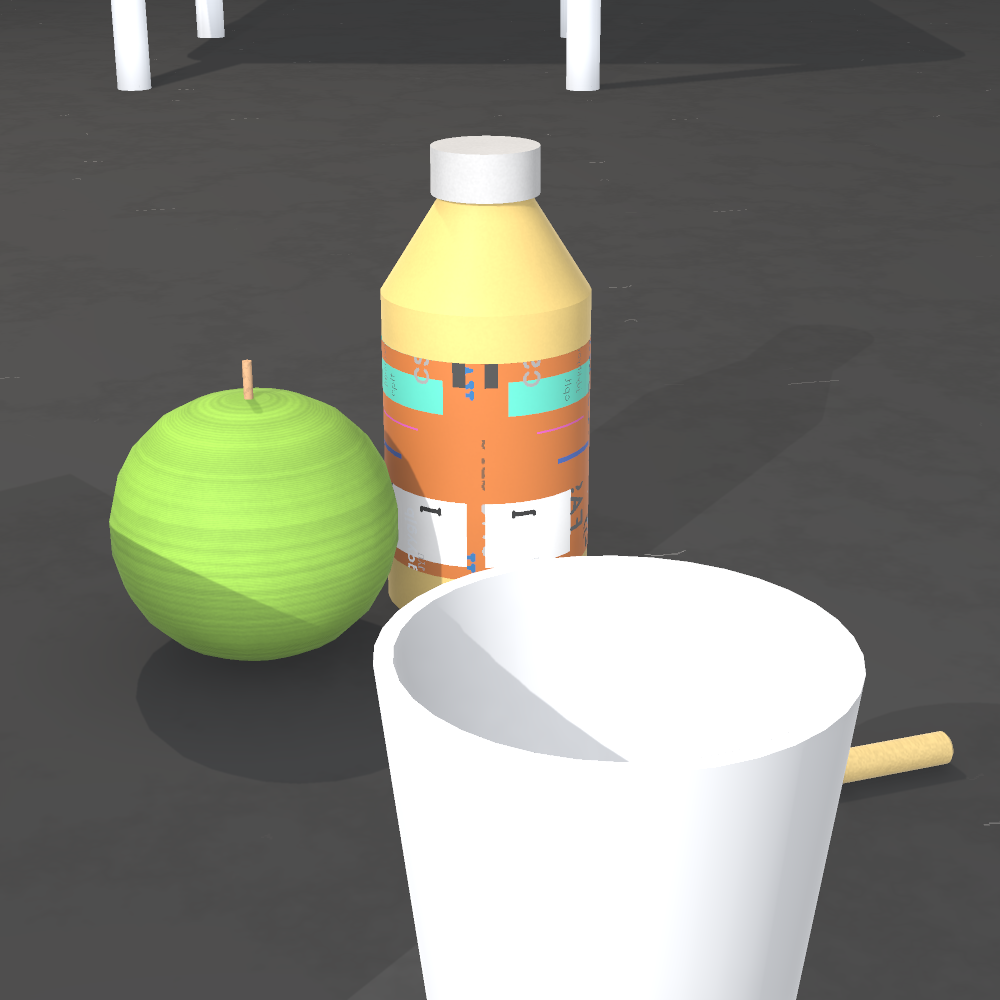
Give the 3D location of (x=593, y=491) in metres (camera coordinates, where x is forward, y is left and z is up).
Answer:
(0.602, -0.032, 0.003)

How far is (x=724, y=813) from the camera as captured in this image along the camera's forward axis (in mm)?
240

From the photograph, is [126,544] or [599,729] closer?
[599,729]

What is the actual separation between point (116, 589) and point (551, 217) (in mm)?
542

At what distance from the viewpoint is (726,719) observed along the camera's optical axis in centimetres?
29.9

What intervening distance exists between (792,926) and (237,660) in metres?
0.249

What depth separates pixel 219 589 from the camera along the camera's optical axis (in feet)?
1.459

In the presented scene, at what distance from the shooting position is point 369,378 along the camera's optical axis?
0.723 meters

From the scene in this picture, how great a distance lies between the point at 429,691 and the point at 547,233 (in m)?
0.221

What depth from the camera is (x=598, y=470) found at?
62.1 cm

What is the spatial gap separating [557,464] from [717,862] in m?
0.253

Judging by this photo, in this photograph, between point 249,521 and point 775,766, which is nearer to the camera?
point 775,766

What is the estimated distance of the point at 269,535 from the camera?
0.442m

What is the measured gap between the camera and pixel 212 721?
17.67 inches

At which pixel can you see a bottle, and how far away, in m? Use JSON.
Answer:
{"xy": [485, 374], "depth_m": 0.472}

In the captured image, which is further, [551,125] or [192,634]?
[551,125]

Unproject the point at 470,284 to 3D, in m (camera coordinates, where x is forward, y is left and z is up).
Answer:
(0.468, 0.008, 0.057)

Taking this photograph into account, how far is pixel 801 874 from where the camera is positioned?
0.844 ft
